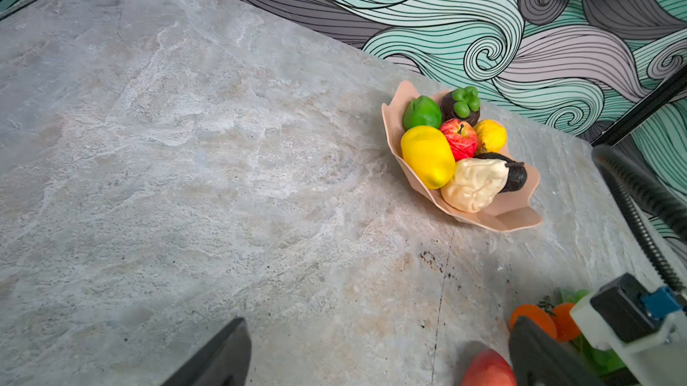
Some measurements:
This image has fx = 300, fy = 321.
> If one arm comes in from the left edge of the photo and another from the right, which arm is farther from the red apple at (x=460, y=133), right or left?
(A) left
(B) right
(A) left
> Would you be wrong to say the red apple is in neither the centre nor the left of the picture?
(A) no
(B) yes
(A) no
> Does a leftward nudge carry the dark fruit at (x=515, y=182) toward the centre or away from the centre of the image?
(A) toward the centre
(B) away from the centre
(A) toward the centre
